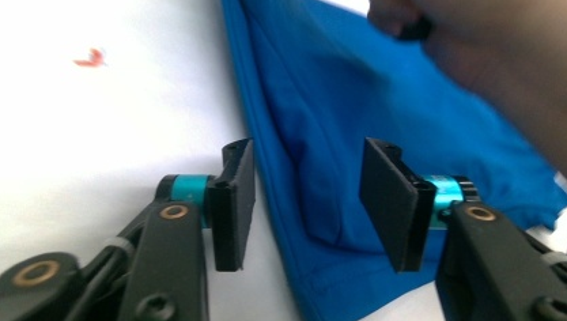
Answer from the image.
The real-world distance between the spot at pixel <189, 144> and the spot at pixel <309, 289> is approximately 3 inches.
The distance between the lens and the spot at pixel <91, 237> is 3 inches.
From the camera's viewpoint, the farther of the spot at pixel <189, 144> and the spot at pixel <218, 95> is the spot at pixel <218, 95>.
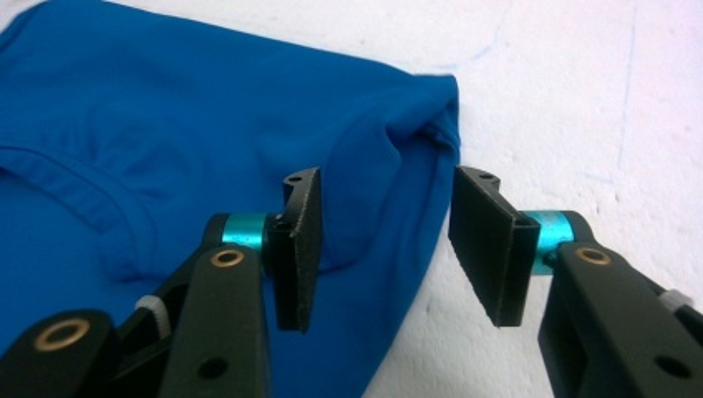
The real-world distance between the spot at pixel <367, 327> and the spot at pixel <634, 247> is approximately 4 inches.
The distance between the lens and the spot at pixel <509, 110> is 7 inches.
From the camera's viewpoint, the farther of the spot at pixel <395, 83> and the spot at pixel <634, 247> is the spot at pixel <395, 83>.
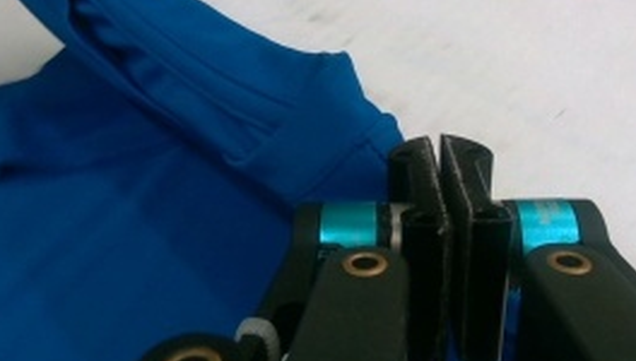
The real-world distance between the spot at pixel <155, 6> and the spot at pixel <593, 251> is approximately 6 inches.
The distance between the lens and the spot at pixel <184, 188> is 9 inches.
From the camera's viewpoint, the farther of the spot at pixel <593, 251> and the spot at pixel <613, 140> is the spot at pixel <613, 140>.
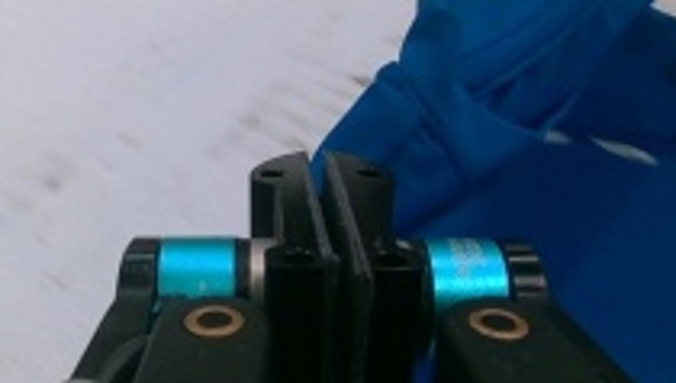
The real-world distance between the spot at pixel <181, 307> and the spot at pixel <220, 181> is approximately 7 inches.
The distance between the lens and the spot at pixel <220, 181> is 9 inches.
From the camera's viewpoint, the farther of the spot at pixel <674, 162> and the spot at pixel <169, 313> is the spot at pixel <674, 162>.
